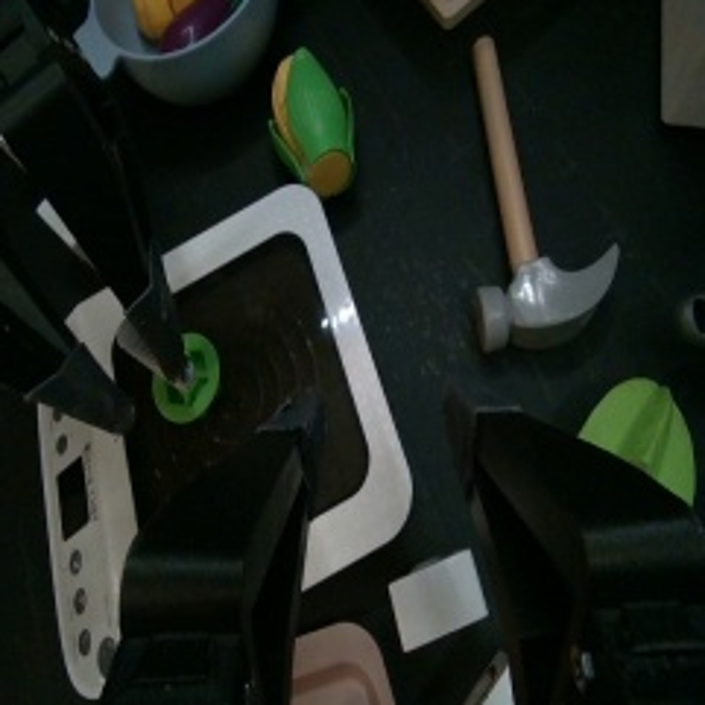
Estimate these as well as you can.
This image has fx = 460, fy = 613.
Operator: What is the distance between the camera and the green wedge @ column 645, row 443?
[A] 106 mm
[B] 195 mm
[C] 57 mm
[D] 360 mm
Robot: B
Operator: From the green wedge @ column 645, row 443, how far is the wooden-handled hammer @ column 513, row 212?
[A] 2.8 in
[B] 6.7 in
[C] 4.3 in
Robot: C
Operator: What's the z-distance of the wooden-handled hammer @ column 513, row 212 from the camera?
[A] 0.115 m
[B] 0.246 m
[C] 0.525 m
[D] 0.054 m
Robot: B
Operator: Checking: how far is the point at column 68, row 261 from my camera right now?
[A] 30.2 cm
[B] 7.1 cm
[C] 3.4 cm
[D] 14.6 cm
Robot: A
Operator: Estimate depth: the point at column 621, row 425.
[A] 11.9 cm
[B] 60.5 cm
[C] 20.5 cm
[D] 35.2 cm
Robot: C
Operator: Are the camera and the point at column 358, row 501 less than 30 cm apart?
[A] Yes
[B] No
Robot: A
